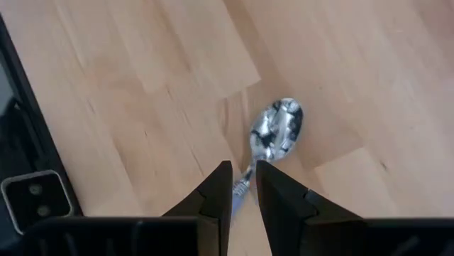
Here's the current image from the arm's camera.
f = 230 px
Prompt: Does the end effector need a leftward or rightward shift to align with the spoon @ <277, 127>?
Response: Right

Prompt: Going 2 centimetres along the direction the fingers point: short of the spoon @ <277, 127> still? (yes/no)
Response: Yes

